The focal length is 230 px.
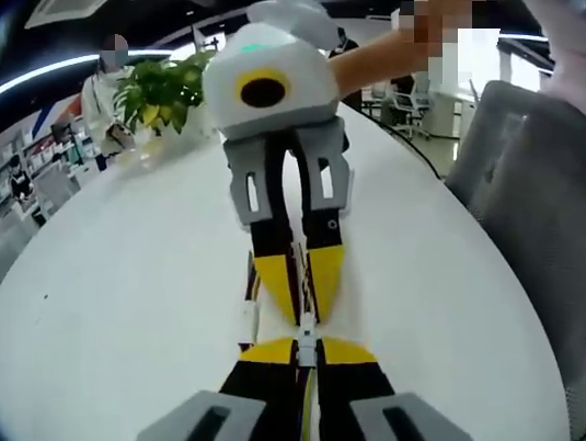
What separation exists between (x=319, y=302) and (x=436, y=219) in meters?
0.164

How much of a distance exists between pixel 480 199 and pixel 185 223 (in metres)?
0.387

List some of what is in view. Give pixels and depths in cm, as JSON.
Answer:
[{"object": "white table", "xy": [126, 287], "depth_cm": 19.3}, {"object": "white JST connector", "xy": [307, 341], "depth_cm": 11.7}, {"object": "plant", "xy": [161, 90], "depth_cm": 46.2}]

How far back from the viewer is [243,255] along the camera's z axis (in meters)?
0.212

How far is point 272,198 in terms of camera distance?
14.9 centimetres

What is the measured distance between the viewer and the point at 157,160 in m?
0.581

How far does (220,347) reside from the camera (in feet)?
0.445

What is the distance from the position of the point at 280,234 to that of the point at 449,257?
148 mm

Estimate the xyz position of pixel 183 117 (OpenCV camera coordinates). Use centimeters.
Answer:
(-29.5, -27.3, 52.4)

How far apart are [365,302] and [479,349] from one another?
0.092 m

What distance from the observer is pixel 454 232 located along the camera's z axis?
0.192 meters

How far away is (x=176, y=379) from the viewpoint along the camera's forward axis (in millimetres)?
115

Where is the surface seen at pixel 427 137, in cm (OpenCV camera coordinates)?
(196.5, -125.6, 284.3)

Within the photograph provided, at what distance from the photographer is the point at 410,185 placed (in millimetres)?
276

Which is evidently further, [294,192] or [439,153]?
[439,153]

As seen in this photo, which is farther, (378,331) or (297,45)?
(378,331)

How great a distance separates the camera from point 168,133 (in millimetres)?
540

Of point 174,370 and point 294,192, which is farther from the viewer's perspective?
point 294,192
